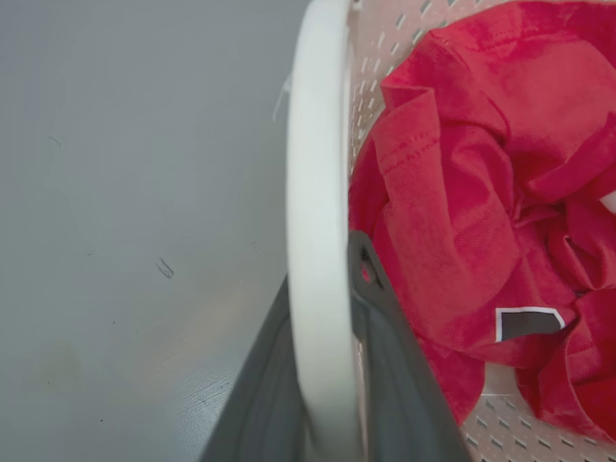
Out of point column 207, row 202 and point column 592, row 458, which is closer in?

point column 592, row 458

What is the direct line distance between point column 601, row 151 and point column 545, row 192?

about 2.6 cm

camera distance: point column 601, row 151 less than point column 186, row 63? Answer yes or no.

yes

